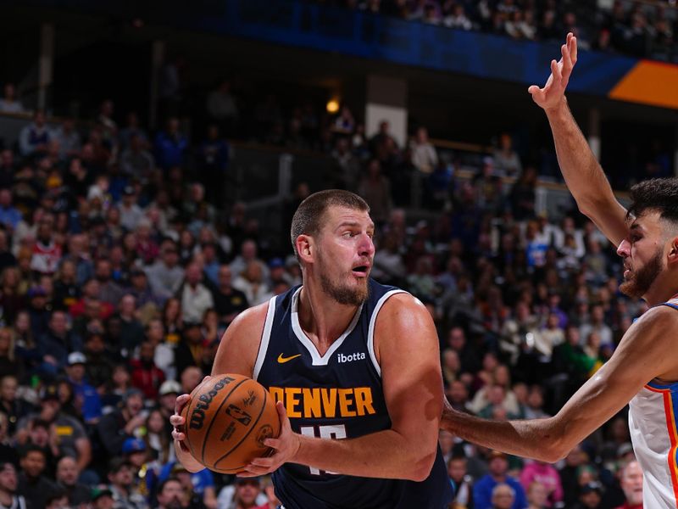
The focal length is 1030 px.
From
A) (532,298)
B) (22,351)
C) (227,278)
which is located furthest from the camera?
(532,298)

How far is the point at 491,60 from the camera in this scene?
21.8 meters

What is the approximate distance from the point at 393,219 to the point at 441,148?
20.6 feet

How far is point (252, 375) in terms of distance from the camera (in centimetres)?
443

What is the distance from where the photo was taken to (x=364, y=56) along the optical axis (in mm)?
20641

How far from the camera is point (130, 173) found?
1577cm

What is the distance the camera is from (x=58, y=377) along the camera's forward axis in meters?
10.9

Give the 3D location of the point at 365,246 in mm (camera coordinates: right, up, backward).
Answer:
(112, 34, -4336)

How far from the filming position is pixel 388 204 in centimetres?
1817

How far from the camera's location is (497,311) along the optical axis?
52.6ft

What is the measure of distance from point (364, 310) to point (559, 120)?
128cm

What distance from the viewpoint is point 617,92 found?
23.2 metres

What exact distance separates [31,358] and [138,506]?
92.8 inches

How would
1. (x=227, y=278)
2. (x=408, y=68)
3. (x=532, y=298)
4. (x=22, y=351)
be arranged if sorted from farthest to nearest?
(x=408, y=68) > (x=532, y=298) > (x=227, y=278) > (x=22, y=351)

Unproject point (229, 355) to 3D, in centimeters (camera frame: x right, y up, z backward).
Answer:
(-47, -44, -446)

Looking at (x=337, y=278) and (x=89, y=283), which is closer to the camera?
(x=337, y=278)

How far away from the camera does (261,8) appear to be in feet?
64.2

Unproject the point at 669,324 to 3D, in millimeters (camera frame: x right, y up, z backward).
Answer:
(1163, -246, -3635)

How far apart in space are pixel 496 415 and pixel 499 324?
3.64 meters

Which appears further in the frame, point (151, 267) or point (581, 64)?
point (581, 64)

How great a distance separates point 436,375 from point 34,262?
9469 millimetres

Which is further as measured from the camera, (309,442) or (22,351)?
(22,351)

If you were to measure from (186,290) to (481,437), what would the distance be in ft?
30.1
